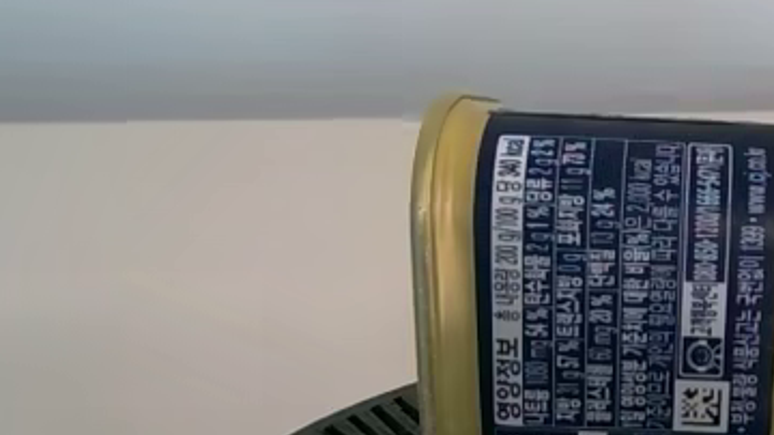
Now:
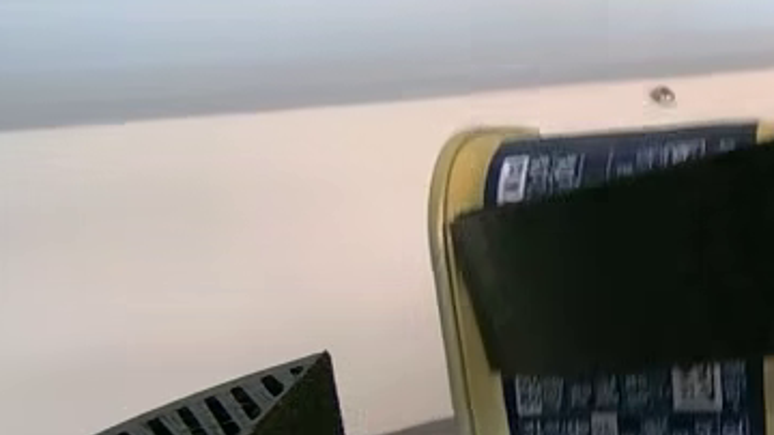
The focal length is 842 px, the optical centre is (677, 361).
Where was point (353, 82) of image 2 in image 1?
[391, 107]
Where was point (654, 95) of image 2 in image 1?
hidden
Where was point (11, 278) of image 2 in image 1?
[9, 294]
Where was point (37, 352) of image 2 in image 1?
[27, 377]
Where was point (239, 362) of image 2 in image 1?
[245, 404]
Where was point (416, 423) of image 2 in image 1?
out of view
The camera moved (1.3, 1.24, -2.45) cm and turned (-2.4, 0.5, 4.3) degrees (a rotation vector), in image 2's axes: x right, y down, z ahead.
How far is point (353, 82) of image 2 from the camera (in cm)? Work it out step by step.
Match in image 1: (391, 107)
Lens distortion: small
Without the rotation = (391, 107) rotated by (2.4, -0.5, -4.3) degrees = (359, 90)
Disparity in y = 90 - 82 = 8 px, too small to triangulate
Estimated depth ~ 44.9 cm
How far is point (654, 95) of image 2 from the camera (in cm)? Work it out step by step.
Match in image 1: hidden, so can't triangulate
Estimated depth ~ 45.8 cm
